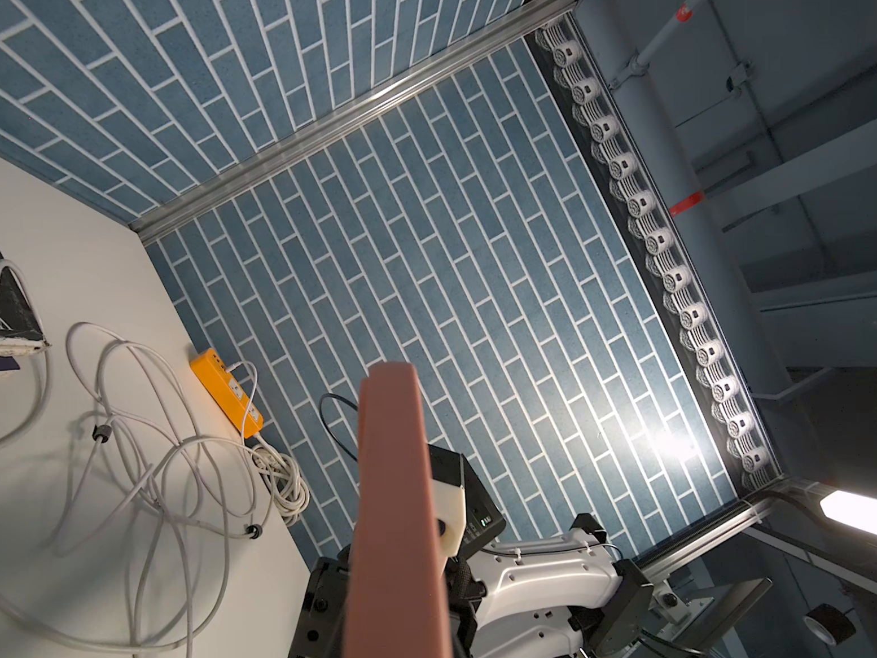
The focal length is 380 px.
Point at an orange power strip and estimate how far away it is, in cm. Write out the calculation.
Position in the image: (206, 365)
Endpoints: (200, 355), (256, 432)
Size in pixels = √((256 - 200)² + (432 - 355)²) = 95 px
Physical size ≈ 15.1 cm
Distance = focal length × physical size / size in pixels = 380 × 15.1 / 95 = 60.4 cm
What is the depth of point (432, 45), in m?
0.647
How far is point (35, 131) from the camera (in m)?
0.429
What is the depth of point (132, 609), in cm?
30.5
